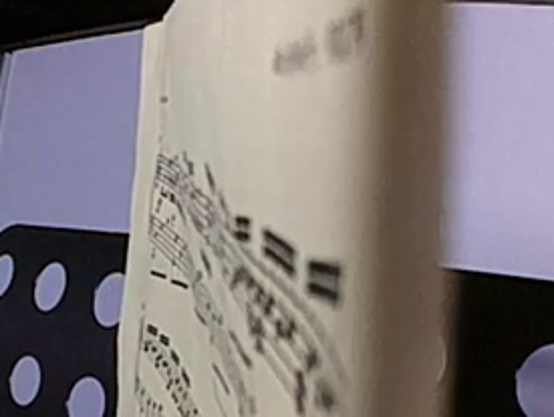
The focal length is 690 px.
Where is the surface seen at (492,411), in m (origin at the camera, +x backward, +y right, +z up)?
(-0.170, 0.058, -0.053)

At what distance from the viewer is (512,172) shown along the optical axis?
519mm

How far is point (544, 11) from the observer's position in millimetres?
529

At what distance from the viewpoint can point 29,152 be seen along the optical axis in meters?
0.787

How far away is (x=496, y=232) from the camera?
51.7 centimetres

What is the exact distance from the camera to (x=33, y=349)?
0.934ft

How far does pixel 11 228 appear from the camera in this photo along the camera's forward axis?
326 mm

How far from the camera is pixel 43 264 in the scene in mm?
300

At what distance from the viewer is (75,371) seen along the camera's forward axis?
0.871 ft

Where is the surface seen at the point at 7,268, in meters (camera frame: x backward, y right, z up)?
(-0.316, -0.131, -0.027)

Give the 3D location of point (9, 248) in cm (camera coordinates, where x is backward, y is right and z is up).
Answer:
(-32.0, -13.1, -1.8)

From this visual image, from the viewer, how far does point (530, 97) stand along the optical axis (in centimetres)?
52.2
